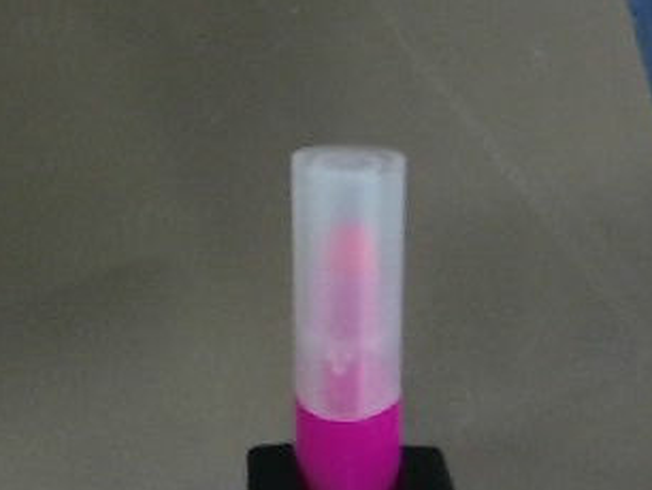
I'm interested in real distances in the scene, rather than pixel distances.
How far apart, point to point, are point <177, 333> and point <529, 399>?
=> ~7.1 cm
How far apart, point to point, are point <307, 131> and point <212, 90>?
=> ~1.9 cm
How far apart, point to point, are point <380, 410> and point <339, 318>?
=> ~1.5 cm
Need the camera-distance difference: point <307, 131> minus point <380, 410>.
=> ~3.8 cm
